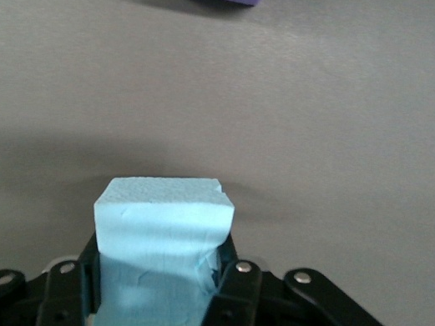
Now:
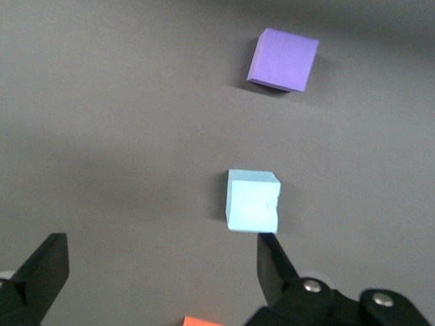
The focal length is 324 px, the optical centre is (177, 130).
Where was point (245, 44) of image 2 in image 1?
out of view
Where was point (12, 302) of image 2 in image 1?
on the gripper
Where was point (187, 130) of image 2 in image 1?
[42, 105]
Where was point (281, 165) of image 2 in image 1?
[248, 164]
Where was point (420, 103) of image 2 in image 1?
out of view
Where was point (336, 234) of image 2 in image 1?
[367, 294]
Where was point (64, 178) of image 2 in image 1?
out of view
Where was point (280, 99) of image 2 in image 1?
[234, 23]
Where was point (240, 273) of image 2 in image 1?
out of view
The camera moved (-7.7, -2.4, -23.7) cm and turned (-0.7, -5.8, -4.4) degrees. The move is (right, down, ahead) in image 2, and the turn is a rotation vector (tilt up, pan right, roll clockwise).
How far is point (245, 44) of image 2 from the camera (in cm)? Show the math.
In image 1: out of view, so can't triangulate
Depth by eye ≈ 43.1 cm
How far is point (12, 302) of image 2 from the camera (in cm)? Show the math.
In image 1: it moves with the camera, so can't triangulate
Depth by eye ≈ 10.0 cm
